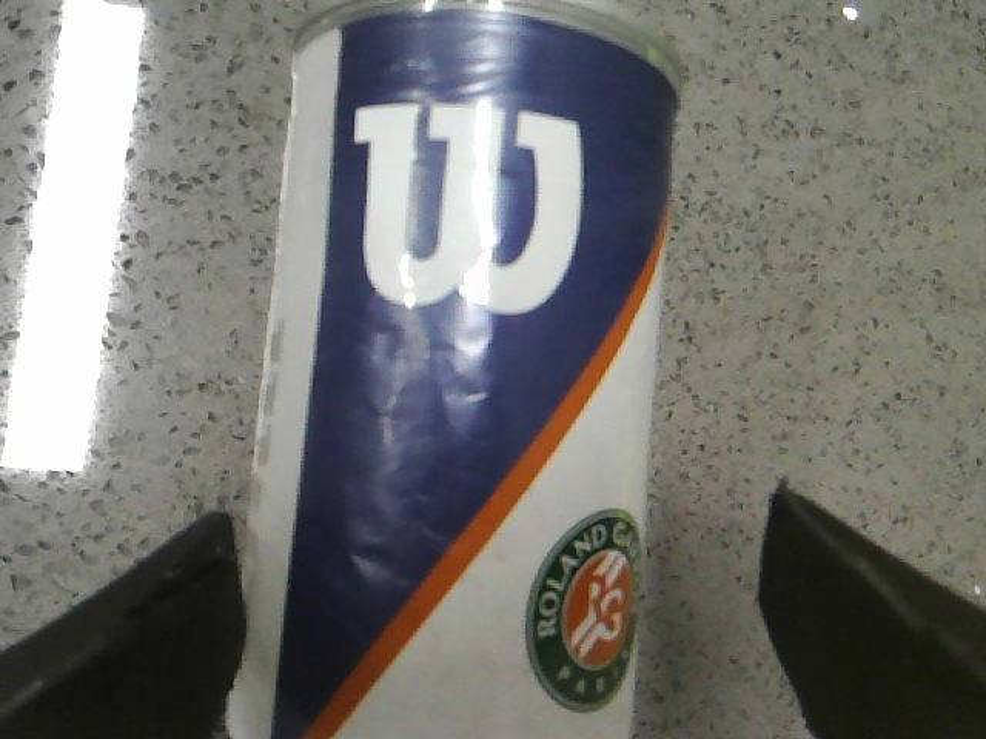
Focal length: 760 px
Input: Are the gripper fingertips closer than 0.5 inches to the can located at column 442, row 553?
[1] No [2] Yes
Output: [1]
